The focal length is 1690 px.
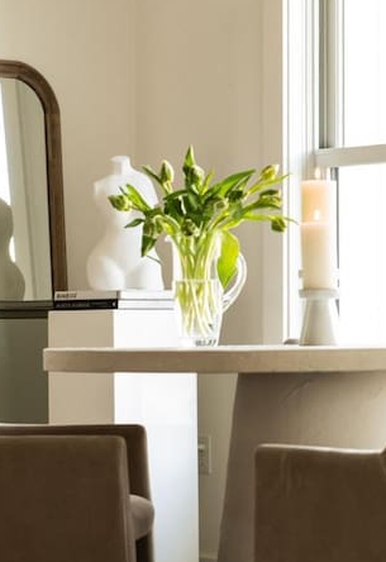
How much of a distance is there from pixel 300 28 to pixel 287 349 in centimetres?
243

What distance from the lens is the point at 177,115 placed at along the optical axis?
19.2ft

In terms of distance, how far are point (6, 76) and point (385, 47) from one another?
1298mm

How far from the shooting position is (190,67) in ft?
19.0

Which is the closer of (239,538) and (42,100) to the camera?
(239,538)

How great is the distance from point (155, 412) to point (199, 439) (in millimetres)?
457

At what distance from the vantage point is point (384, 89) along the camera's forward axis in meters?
5.27

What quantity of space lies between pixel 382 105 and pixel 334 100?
8.2 inches

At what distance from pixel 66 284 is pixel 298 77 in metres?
1.07

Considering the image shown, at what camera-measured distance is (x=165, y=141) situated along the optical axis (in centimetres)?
589

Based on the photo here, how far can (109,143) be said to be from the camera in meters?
5.95

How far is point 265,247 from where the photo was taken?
216 inches

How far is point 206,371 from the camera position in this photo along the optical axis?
3202 mm

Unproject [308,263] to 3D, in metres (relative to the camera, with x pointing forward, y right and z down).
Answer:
(3.69, 0.25, -0.04)

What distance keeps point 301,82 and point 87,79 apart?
0.85 metres

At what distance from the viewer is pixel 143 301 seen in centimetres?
526

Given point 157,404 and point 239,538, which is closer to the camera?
point 239,538

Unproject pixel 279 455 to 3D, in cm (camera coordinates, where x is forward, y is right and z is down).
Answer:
(302, 15, 31)

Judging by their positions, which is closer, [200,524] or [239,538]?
[239,538]

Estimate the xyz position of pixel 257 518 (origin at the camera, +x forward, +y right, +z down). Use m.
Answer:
(3.06, 0.12, 0.43)

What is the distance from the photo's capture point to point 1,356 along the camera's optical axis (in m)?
5.48
